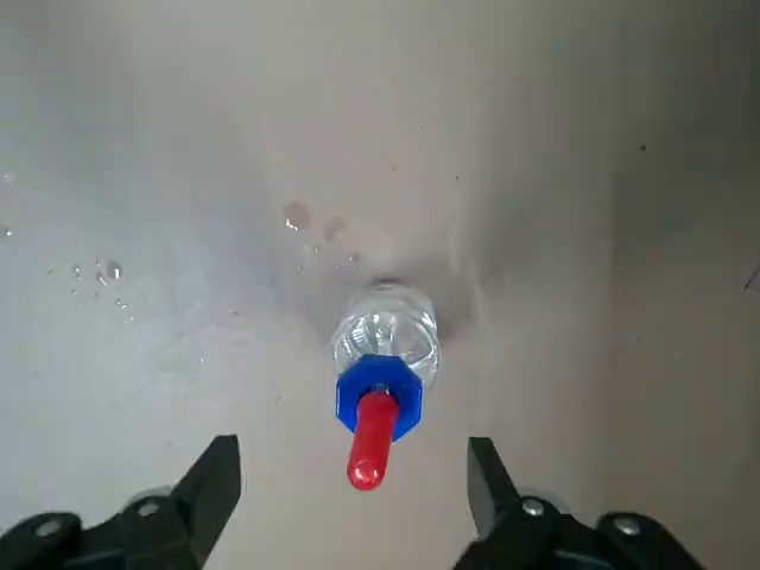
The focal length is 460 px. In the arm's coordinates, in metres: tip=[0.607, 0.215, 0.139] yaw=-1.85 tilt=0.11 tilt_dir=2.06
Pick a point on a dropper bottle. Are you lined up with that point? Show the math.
Dropper bottle: pixel (382, 368)
Spot straight below the gripper: (356, 448)
Offset right in the image ≈ 0.006 m
Offset up in the image ≈ 0.017 m
Image right, in the arm's axes = (cos(yaw), sin(yaw)) = (cos(-1.85), sin(-1.85)) = (-0.276, -0.961)
Image up, in the arm's axes = (-sin(yaw), cos(yaw)) = (0.961, -0.276)
Move = offset right * image right + offset up * image up = 0.006 * (-0.276, -0.961) + 0.017 * (0.961, -0.276) = (0.015, -0.010) m
New position = tip + move = (0.607, 0.215) + (0.015, -0.010) = (0.622, 0.205) m
Distance to move = sqrt(0.015^2 + (-0.010)^2) = 0.018 m
Lined up (within 0.02 m)? 0.018 < 0.02, so yes
